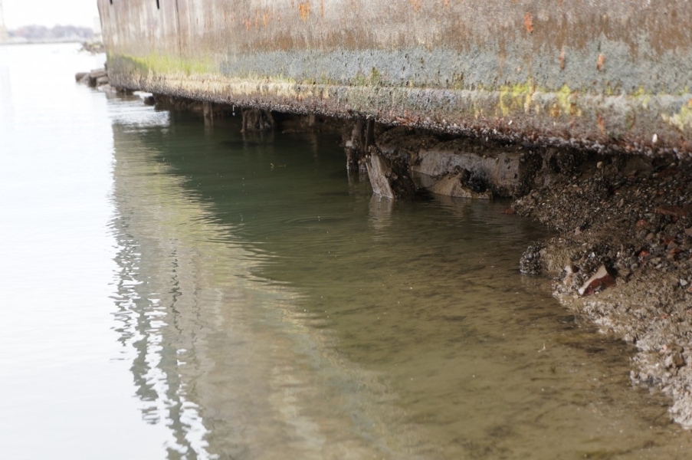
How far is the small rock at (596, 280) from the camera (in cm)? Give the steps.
Edges: (610, 268), (584, 296)
Real size ≈ 20.7 cm
Apparent size = √((610 - 584)² + (296 - 268)²) = 38 px
Focal length ≈ 740 px
Distance = focal length × real size / apparent size = 740 × 20.7 / 38 = 403.1 cm
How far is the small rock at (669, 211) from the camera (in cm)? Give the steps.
Edges: (656, 208), (686, 213)
Real size ≈ 18.1 cm
Apparent size = √((686 - 656)² + (213 - 208)²) = 30 px
Distance = focal length × real size / apparent size = 740 × 18.1 / 30 = 446.5 cm
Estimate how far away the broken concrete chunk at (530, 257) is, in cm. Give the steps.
Edges: (533, 244), (533, 275)
Real size ≈ 18.6 cm
Apparent size = 275 - 244 = 31 px
Distance = focal length × real size / apparent size = 740 × 18.6 / 31 = 444.0 cm
